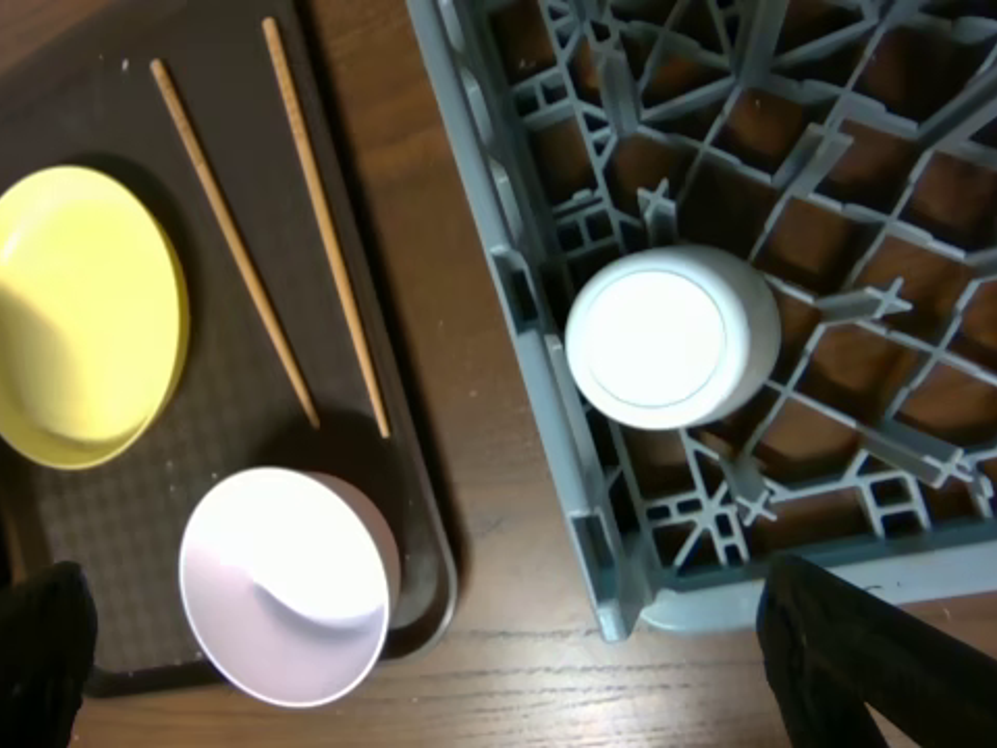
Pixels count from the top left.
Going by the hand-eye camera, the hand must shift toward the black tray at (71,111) up.
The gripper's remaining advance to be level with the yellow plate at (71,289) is thirty-four centimetres.
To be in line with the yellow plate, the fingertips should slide twenty-two centimetres left.
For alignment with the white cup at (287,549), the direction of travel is left.
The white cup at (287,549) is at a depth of thirty-eight centimetres.
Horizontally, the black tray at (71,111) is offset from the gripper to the left.
